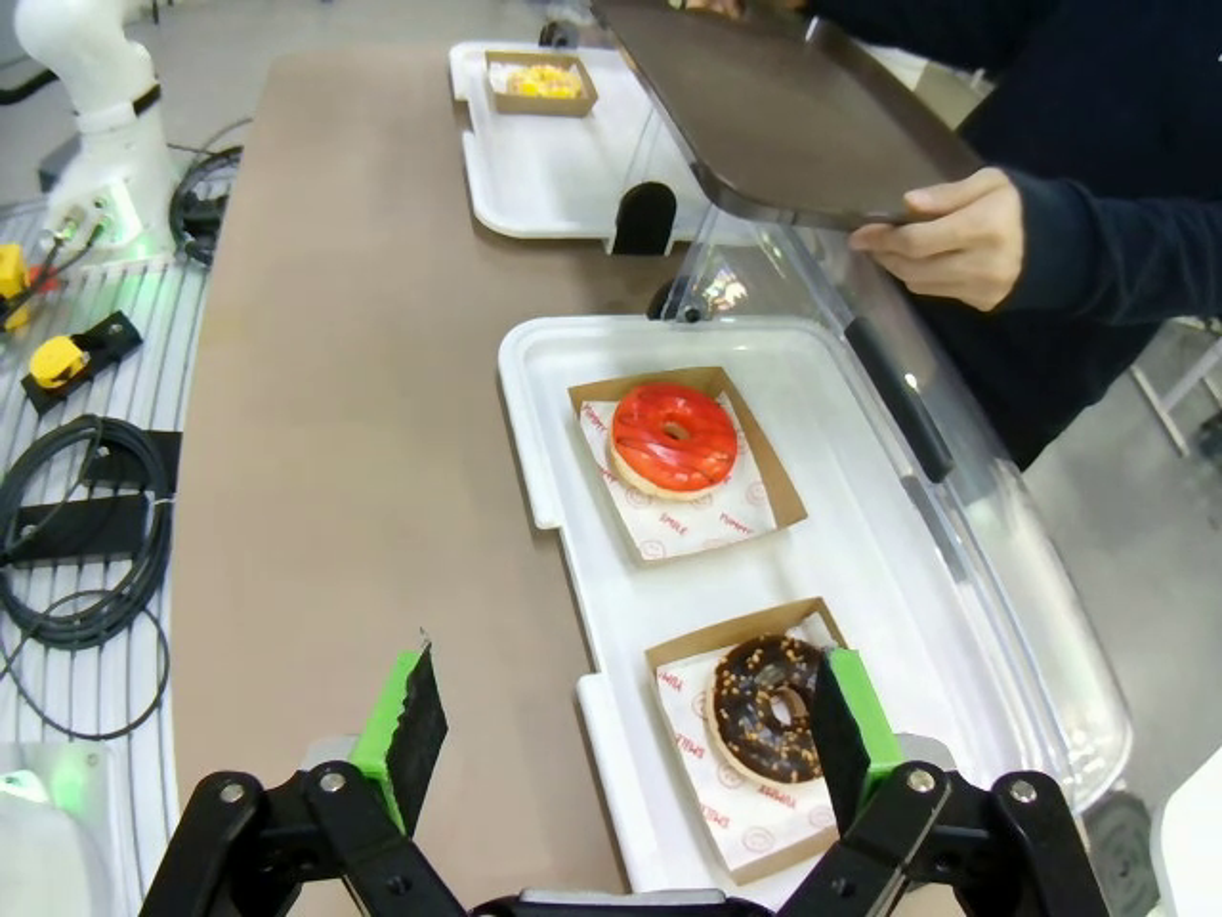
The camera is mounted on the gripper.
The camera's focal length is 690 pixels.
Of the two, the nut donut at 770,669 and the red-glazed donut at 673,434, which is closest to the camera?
the nut donut
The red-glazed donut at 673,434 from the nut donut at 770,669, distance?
17.5 cm
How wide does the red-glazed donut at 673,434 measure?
9.0 cm
